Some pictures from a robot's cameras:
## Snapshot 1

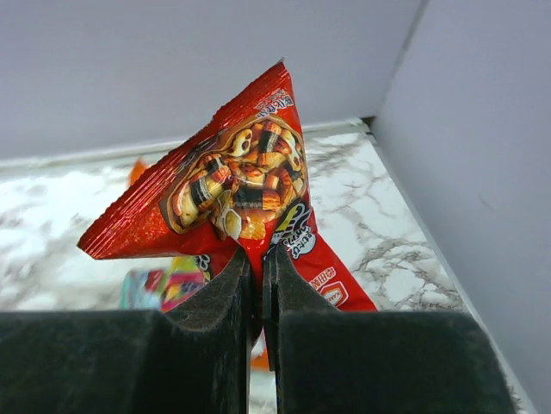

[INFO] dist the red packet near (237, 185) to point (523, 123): 38 cm
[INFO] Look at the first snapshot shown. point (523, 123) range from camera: 37 cm
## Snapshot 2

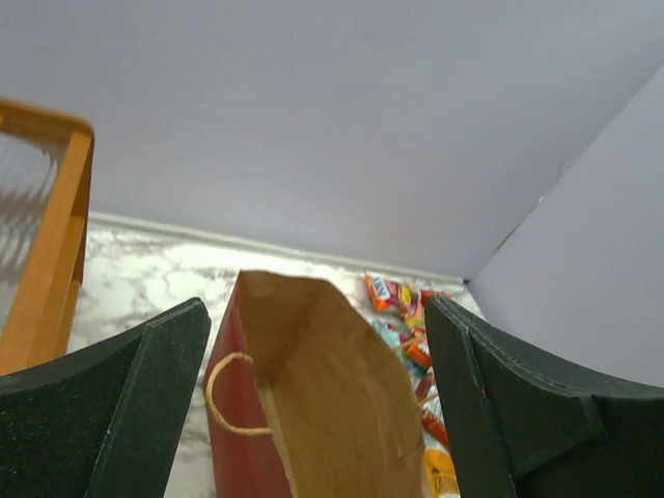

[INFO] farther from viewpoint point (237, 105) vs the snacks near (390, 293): the snacks near (390, 293)
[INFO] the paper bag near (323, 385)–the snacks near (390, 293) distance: 40 cm
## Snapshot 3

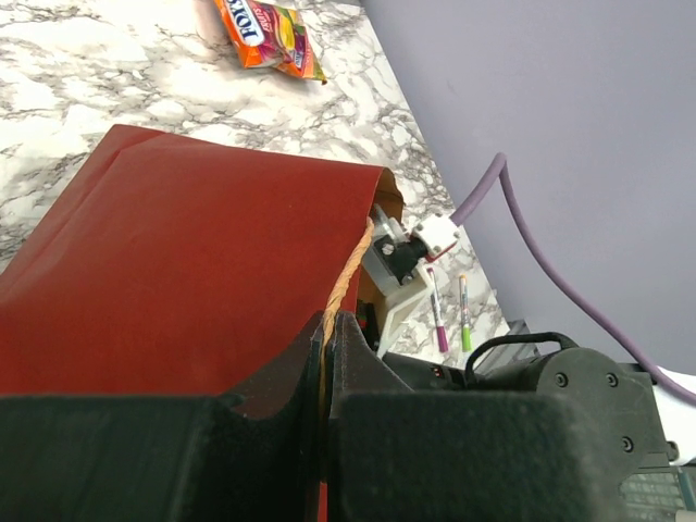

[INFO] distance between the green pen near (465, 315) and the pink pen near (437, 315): 8 cm
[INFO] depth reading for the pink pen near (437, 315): 70 cm
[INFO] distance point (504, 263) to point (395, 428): 88 cm
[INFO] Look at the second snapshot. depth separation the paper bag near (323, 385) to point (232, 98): 12 cm
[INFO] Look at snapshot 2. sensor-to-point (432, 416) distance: 70 cm
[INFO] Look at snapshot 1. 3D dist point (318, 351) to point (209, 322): 4 cm
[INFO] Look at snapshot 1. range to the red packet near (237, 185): 12 cm
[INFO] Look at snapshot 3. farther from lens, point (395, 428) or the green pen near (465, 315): the green pen near (465, 315)
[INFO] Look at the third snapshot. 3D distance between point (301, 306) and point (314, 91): 56 cm
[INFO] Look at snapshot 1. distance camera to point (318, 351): 3 cm
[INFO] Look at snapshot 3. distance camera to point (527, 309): 86 cm
